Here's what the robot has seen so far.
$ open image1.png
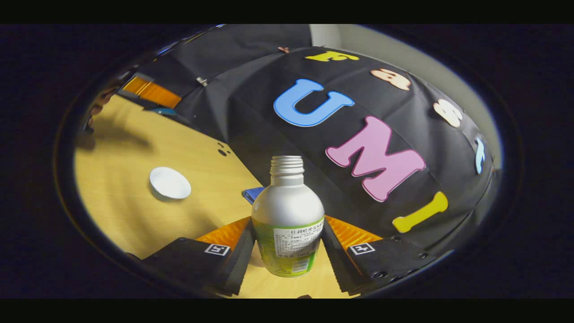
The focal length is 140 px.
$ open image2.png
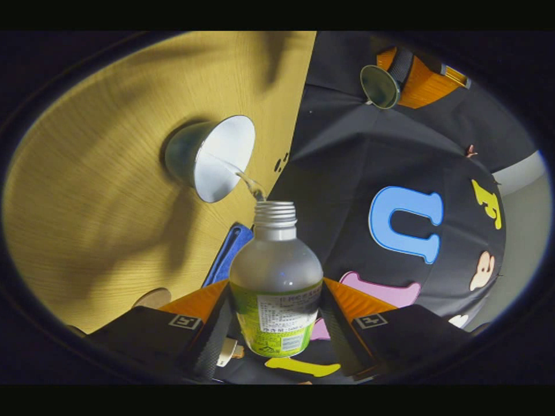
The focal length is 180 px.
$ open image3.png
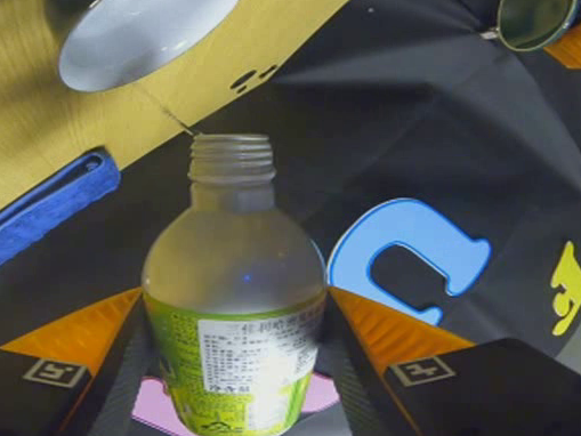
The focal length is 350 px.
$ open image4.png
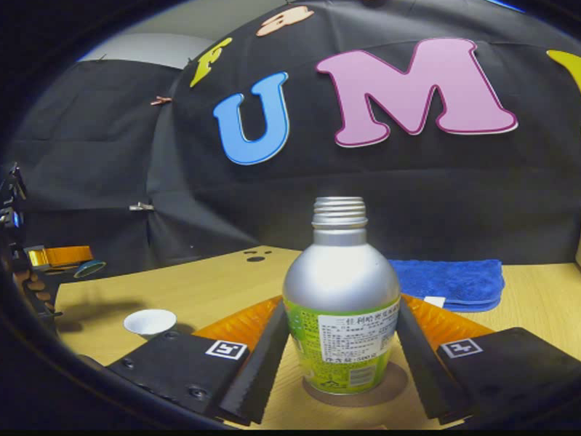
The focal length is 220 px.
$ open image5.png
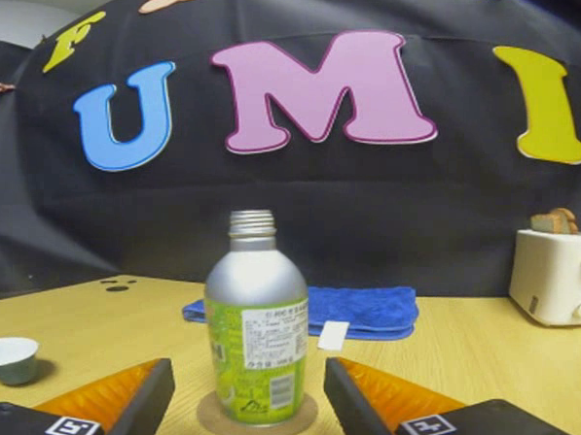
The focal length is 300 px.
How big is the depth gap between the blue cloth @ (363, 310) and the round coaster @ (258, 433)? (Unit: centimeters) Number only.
24.0

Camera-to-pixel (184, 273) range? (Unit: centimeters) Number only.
63.5

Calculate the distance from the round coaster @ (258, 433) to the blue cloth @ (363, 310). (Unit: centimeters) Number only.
27.2

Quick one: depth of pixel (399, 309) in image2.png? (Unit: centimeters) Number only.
6.3

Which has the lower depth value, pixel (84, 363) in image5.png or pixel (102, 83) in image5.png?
pixel (84, 363) in image5.png

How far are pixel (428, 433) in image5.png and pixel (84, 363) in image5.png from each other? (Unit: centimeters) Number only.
34.8

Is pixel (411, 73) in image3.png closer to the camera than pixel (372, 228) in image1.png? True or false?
False.

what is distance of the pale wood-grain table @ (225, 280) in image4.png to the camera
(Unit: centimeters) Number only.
49.5

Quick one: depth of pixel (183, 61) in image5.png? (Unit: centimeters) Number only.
50.9

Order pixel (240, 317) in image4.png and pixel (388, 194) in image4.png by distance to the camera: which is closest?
pixel (240, 317) in image4.png

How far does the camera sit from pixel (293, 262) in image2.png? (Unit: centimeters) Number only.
10.2

